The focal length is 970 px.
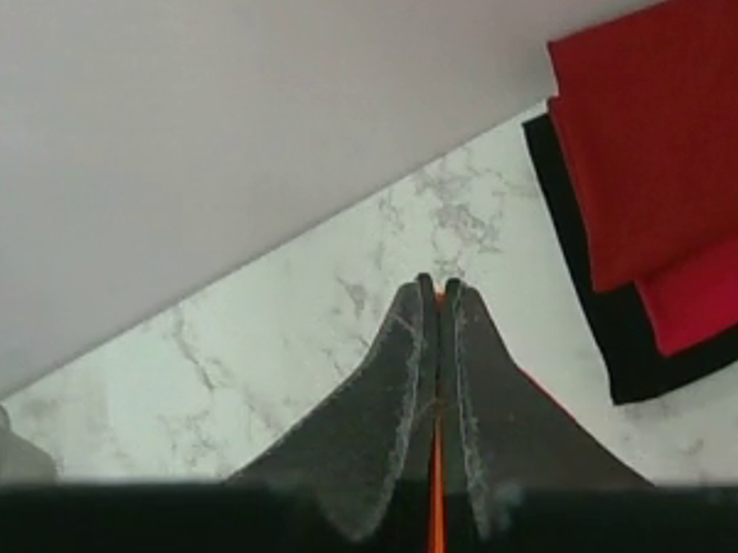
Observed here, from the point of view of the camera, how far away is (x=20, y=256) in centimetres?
78.6

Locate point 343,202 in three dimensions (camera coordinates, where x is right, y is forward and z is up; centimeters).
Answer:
(-2.1, 80.8, 6.3)

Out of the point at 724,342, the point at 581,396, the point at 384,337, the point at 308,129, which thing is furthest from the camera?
the point at 308,129

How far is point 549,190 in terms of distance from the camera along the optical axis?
0.70 meters

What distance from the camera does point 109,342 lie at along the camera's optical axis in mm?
898

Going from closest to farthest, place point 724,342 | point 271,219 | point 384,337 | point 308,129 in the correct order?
point 384,337
point 724,342
point 308,129
point 271,219

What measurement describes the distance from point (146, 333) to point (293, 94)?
0.963 ft

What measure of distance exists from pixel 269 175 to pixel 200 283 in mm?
148

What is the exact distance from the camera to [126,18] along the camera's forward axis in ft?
2.01

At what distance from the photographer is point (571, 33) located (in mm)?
696

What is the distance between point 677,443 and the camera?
59.4 centimetres

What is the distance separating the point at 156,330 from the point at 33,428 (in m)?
0.15

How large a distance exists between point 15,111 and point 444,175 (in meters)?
0.32

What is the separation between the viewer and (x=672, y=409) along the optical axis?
1.979 ft

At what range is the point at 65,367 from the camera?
3.011 ft

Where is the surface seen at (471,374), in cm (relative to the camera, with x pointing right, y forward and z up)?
(1.1, 10.7, -1.1)

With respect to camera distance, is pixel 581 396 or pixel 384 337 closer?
pixel 384 337

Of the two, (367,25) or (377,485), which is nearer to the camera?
(377,485)

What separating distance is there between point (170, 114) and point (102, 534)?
677 millimetres

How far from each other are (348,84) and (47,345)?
15.32 inches

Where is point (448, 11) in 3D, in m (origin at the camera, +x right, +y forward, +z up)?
(0.056, 0.655, 0.186)

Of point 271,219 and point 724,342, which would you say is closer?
point 724,342

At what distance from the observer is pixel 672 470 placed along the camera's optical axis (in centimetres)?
58.9
